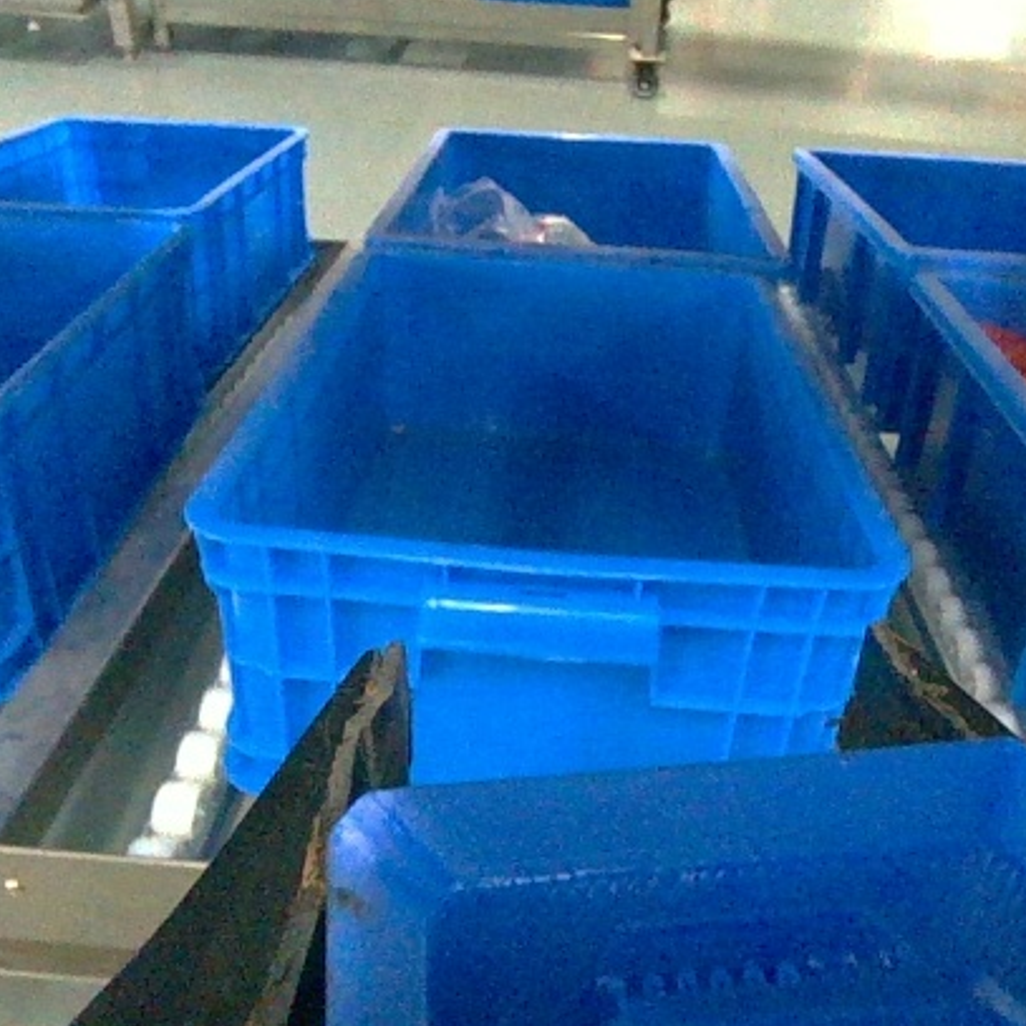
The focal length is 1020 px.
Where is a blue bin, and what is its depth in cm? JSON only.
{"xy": [659, 578], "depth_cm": 42.3}
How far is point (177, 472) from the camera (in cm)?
78.6
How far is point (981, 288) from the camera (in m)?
0.81
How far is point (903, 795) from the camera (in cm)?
7.3
